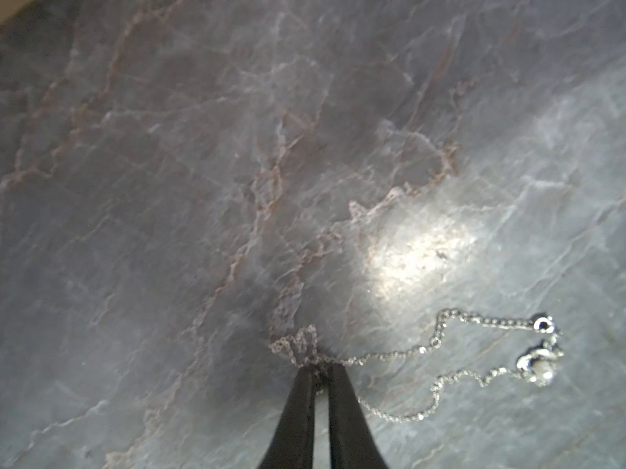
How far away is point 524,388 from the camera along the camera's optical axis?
0.338ft

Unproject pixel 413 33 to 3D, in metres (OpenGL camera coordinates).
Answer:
(0.030, 0.056, -0.077)

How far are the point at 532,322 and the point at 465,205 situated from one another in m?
0.051

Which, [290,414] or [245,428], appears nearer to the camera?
[290,414]

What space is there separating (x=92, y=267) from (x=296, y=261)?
0.067 meters

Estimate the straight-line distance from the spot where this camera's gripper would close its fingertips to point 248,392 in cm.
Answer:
2.6

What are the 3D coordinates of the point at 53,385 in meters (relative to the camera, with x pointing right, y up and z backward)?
(-0.091, -0.050, -0.095)

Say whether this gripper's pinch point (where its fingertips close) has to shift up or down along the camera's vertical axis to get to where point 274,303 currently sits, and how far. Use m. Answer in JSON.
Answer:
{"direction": "up", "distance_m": 0.027}

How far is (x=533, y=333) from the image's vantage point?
98 millimetres

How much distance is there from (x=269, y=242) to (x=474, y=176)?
7.0cm

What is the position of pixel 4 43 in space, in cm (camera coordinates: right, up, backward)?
(-8.6, 5.0, -7.4)

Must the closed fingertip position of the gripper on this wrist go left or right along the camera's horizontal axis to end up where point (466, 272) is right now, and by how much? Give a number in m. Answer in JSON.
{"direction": "right", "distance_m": 0.053}

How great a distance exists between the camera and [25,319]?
9.0 centimetres

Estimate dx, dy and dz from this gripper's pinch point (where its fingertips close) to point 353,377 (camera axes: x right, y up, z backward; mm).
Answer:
(14, -1, -3)

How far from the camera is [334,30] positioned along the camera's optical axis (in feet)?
0.249

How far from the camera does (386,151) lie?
8.3 centimetres

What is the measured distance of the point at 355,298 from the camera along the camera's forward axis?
0.093 metres

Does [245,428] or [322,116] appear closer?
[322,116]

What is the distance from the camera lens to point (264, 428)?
0.102 metres

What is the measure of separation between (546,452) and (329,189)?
138 millimetres

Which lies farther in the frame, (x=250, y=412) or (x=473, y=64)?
(x=250, y=412)

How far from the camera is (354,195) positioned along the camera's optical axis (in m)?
0.086

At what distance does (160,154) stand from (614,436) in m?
0.203

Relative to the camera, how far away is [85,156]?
8.0 centimetres
